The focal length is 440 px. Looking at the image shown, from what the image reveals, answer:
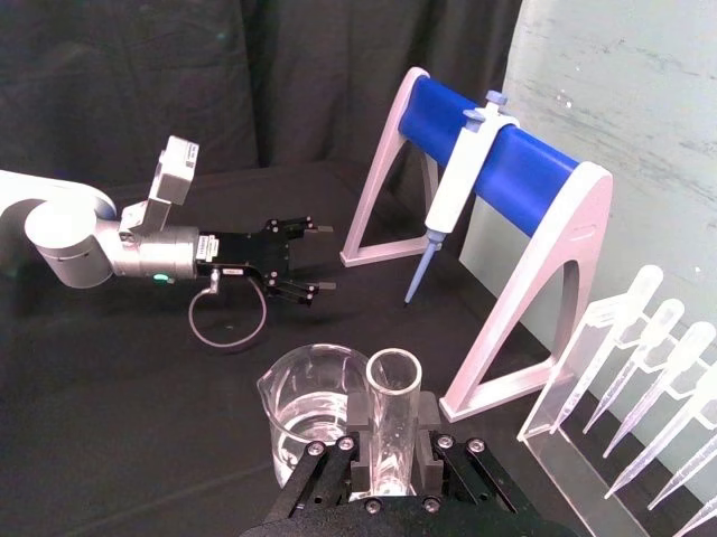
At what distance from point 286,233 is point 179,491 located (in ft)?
0.911

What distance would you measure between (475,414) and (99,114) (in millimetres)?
742

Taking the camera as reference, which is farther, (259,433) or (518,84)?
(518,84)

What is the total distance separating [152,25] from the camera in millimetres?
672

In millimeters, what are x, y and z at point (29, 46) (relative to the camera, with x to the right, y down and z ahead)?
(-483, -329, 645)

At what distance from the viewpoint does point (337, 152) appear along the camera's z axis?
93.4 cm

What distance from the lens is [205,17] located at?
0.687 metres

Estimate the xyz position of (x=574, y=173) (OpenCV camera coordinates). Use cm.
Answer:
(16.5, -7.3, 33.4)

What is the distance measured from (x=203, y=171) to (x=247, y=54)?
0.758ft

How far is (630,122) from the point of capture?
684 mm

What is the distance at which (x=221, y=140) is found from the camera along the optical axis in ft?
2.695

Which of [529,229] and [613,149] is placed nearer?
[529,229]

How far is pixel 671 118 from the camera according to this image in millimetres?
629

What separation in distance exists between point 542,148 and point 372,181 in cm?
26.1

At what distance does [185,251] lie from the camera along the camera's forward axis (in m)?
0.452

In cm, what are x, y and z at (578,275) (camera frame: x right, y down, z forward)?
(19.6, 0.6, 39.0)

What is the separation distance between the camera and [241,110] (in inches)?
31.47

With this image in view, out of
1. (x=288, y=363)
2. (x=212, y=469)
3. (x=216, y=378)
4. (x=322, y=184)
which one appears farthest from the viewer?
(x=322, y=184)

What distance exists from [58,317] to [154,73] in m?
0.422

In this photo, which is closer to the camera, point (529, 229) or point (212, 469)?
point (529, 229)

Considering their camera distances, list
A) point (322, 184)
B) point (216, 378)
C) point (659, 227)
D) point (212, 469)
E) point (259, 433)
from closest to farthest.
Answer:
point (212, 469)
point (259, 433)
point (216, 378)
point (659, 227)
point (322, 184)

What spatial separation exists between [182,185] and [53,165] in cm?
56.7

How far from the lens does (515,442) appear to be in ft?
1.476
